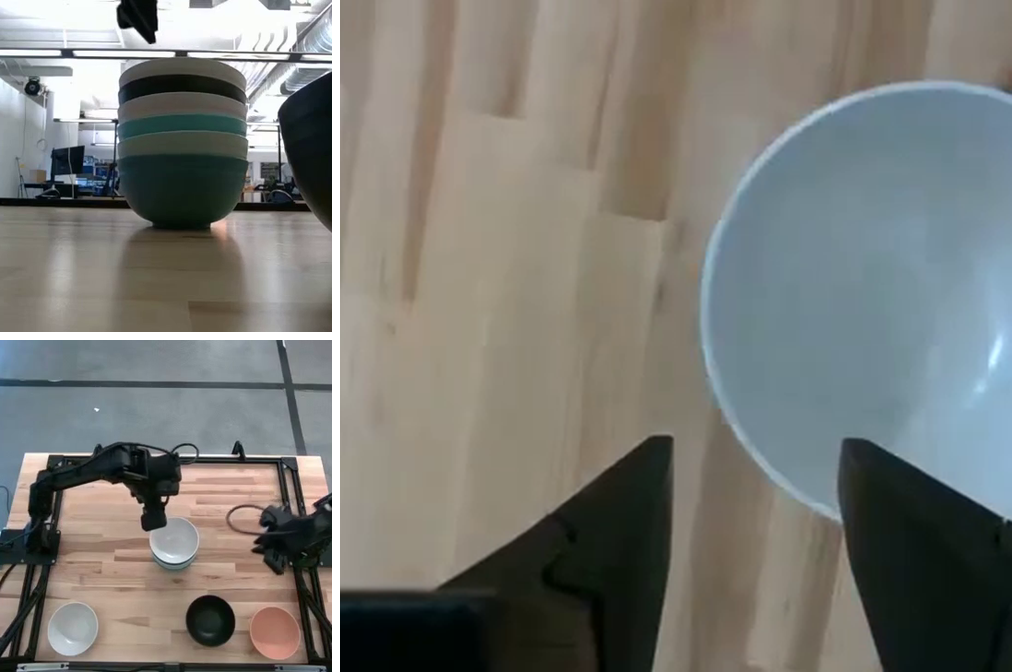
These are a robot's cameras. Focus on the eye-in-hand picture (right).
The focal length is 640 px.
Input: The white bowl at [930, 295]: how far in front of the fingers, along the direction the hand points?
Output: 16.7 centimetres.
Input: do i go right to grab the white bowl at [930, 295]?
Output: Yep.
